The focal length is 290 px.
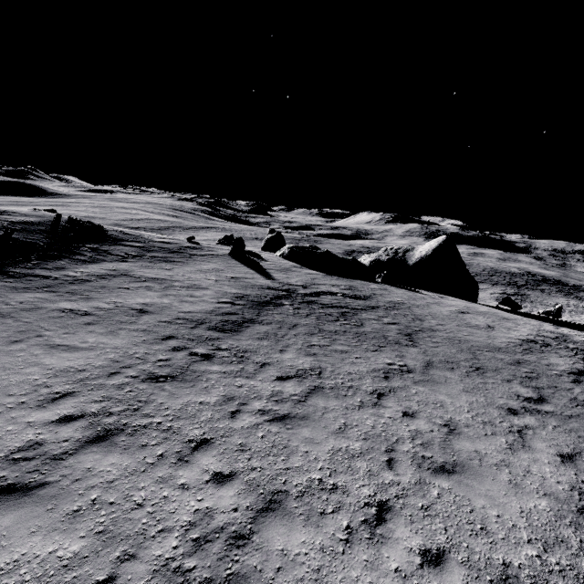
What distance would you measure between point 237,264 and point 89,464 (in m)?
19.5

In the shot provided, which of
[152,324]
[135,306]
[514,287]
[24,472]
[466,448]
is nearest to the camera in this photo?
[24,472]

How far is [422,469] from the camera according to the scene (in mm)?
6969

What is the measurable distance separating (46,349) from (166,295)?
666cm

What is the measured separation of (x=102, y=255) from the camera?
20.9m

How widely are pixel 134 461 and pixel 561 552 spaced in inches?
336

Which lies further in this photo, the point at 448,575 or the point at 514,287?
the point at 514,287

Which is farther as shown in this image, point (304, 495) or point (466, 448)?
point (466, 448)

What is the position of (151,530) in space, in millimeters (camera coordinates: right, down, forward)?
(-2372, 4041, 4945)

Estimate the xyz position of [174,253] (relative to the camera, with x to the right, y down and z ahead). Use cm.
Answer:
(-1000, -331, 2489)

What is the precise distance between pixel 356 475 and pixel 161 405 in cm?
528

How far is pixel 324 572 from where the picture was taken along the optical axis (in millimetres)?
4688

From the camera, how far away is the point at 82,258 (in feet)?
64.4

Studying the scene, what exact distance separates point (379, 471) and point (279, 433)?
8.19 ft

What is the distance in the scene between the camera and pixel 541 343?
1686 cm

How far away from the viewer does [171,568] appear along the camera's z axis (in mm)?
4480

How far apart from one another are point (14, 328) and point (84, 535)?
30.9ft

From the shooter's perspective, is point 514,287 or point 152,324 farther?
point 514,287

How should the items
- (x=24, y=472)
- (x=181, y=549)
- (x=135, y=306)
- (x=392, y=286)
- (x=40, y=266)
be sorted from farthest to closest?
(x=392, y=286)
(x=40, y=266)
(x=135, y=306)
(x=24, y=472)
(x=181, y=549)

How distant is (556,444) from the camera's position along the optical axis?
8.48 metres

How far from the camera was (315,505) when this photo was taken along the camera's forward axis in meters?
5.75

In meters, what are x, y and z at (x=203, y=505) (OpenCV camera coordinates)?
(-1.67, 4.00, 5.48)

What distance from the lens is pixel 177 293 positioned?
54.1 ft
